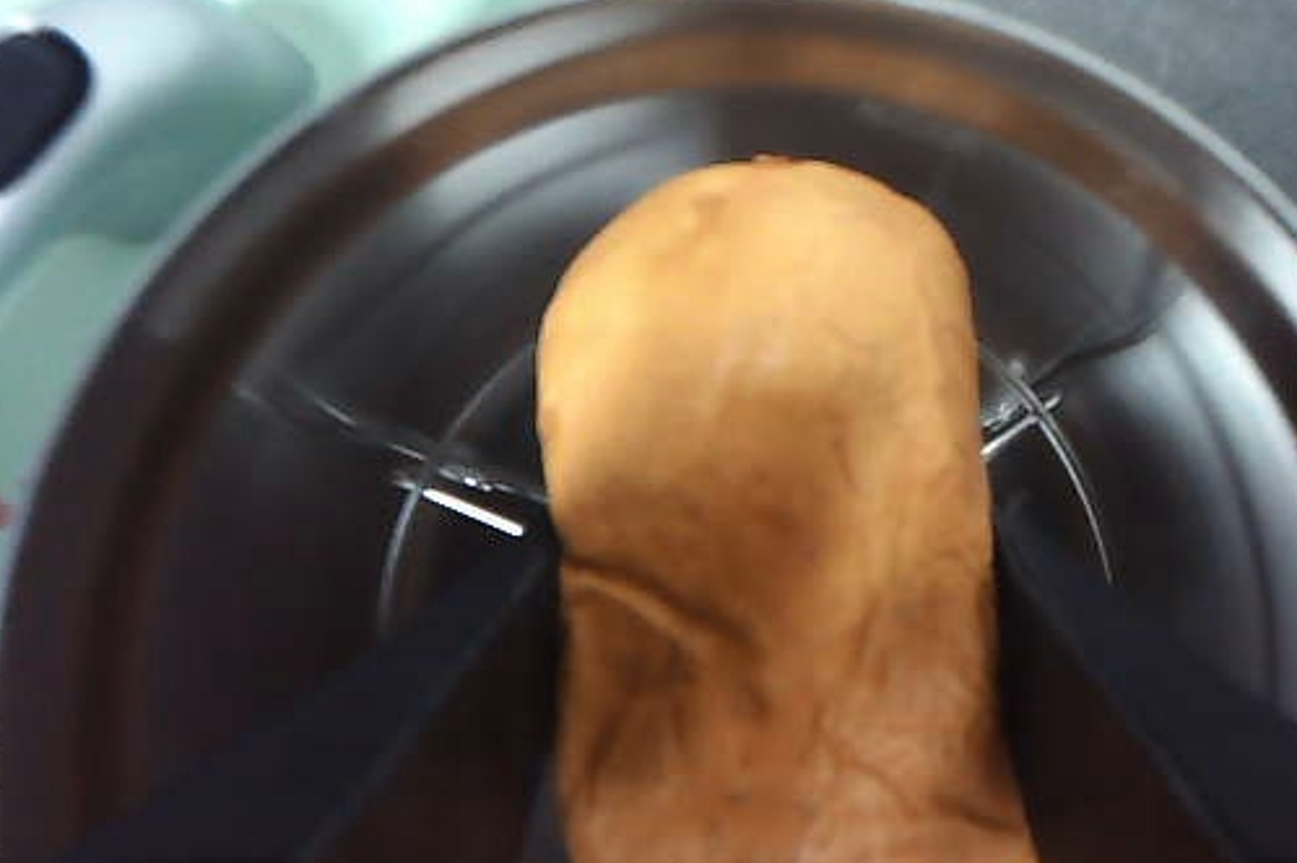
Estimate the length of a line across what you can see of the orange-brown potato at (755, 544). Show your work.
Physical size ≈ 4.2 cm
Opposite edges: (566, 568), (989, 516)
Apparent size = √((989 − 566)² + (568 − 516)²) = 426 px
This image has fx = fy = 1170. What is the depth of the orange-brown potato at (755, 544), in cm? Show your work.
Distance = focal length × physical size ÷ apparent size = 1170 × 4.2 ÷ 426 = 11.5 cm
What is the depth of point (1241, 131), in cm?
27.6
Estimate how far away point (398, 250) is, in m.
0.138
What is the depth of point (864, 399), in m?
0.114
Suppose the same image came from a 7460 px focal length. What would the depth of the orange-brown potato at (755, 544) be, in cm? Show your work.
Distance = focal length × physical size ÷ apparent size = 7460 × 4.2 ÷ 426 = 73.5 cm
